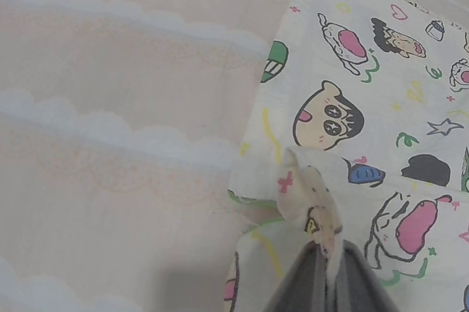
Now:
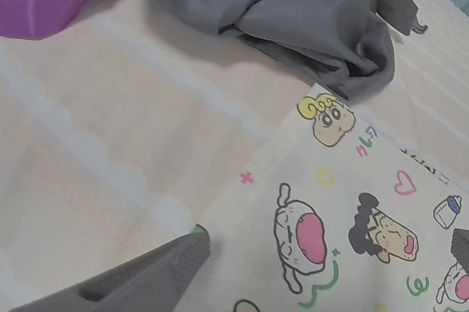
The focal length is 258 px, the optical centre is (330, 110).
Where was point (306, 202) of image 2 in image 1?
[338, 24]
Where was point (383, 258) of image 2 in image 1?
[404, 55]
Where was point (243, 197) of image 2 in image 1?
[298, 20]
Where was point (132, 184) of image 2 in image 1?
[214, 28]
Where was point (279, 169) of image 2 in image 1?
[312, 5]
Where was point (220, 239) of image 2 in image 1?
[294, 47]
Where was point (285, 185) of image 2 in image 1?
[320, 14]
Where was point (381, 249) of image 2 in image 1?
[400, 50]
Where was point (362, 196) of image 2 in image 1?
[373, 19]
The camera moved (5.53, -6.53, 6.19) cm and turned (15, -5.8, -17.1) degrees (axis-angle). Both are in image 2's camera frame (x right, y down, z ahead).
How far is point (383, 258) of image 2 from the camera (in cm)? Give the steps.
Match in image 1: (404, 55)
Lens distortion: too large to triangulate
Depth by eye: about 15.5 cm
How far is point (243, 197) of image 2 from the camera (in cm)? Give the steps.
Match in image 1: (298, 20)
Lens distortion: small
Without the rotation = (298, 20) rotated by (-15, 5.8, 17.1) degrees = (342, 89)
Shift in y = 89 - 197 = -108 px
Pixels from centre = 89 - 110 = -21 px
Depth = (focal length * move down - pixels from centre * move ahead) / shift = (258 * (-6.53) - (-21) * 6.19) / (-108) = (-1684.74 - (-129.99)) / (-108) = -1554.75 / (-108) = 14.4 cm
